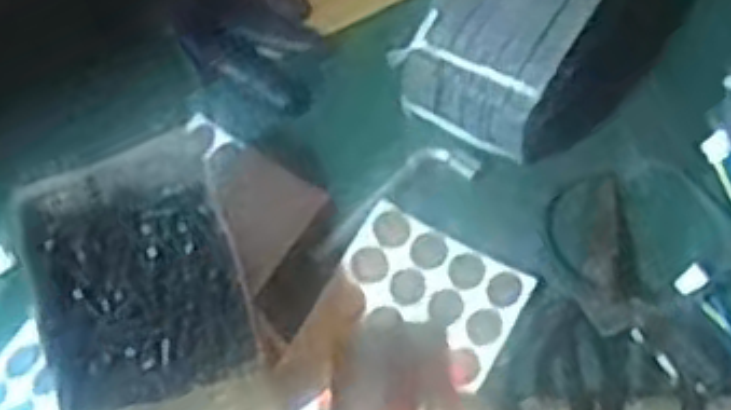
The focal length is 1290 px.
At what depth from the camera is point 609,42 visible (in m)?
0.80

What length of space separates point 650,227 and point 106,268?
305mm

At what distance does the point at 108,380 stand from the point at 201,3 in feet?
0.83

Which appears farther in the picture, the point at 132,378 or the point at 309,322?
the point at 309,322

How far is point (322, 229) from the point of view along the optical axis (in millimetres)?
759

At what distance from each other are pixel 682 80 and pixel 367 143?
7.98 inches

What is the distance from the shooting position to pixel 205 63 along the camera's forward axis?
0.79 meters

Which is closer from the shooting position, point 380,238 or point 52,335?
point 52,335

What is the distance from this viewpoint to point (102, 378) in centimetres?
65.0

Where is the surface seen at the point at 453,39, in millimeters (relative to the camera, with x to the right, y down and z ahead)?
(47, -88, 685)

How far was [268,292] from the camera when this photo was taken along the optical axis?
744 millimetres

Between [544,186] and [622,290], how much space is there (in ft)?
0.26

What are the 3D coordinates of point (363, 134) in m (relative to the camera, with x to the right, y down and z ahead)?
(-0.001, -0.042, 0.779)

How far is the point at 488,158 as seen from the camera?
0.76m

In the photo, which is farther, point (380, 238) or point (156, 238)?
point (380, 238)

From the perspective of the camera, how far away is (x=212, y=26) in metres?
0.79

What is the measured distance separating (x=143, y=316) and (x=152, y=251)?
3.4 centimetres

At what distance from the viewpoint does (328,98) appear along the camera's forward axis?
789 mm

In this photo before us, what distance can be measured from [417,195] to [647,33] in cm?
19.0

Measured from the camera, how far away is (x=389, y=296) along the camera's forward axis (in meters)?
0.74

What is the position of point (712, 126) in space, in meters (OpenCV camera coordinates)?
(0.206, -0.047, 0.753)
